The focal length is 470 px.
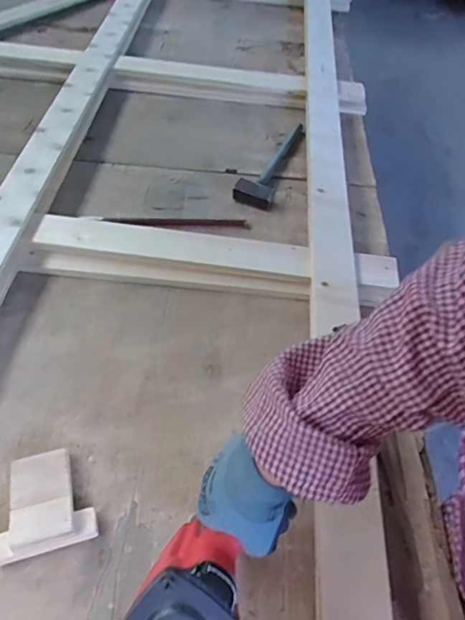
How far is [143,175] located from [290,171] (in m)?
0.31

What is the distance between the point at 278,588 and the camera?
546 mm

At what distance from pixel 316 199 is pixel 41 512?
679 millimetres

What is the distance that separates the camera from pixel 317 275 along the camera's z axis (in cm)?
77.0

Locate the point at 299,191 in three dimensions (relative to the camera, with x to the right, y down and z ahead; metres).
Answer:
(0.137, -0.242, 0.961)

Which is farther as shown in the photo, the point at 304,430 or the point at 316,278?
the point at 316,278

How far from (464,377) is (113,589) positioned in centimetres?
45.9

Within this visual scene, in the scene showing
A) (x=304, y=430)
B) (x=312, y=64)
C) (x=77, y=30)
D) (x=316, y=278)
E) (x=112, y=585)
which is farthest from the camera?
(x=77, y=30)

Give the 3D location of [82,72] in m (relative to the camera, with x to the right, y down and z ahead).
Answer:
(-0.340, -0.538, 1.068)

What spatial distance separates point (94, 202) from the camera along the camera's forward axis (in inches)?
35.56

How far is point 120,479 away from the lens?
1.981 feet

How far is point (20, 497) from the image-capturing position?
55.9cm

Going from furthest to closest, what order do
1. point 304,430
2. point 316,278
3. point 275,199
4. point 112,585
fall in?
point 275,199 → point 316,278 → point 112,585 → point 304,430

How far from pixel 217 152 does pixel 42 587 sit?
864mm

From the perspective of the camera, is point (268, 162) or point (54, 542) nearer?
point (54, 542)

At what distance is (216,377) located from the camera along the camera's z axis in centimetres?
71.1

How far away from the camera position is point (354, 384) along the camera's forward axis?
0.32m

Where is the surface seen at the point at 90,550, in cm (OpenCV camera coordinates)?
(-16.7, 28.3, 55.6)

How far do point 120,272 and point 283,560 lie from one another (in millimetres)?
496

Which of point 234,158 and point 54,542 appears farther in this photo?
point 234,158

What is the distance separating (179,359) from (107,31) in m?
0.97

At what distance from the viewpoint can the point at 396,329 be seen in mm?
314

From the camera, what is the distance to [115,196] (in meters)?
0.92
